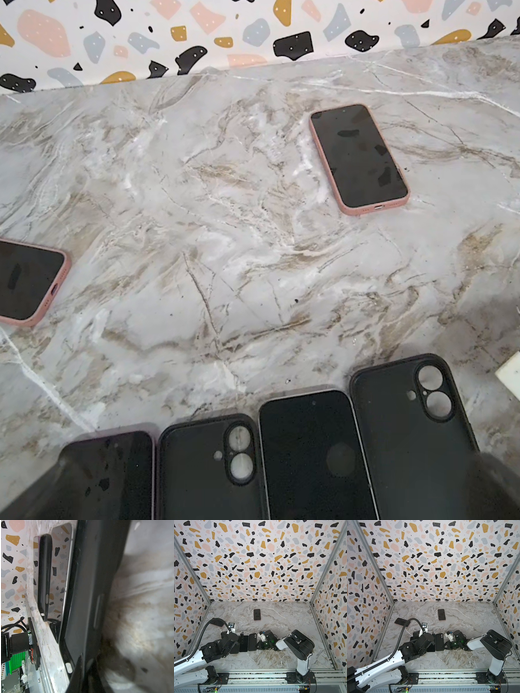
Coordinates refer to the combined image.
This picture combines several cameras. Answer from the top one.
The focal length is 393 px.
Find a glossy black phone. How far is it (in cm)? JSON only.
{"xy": [315, 473], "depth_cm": 27.2}
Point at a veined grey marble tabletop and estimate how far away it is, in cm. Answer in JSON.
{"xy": [265, 266], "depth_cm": 37.4}
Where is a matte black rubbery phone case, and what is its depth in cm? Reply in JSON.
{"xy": [409, 437], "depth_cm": 28.5}
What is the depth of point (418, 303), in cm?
34.5
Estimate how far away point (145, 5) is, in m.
0.507
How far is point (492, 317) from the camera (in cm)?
33.5
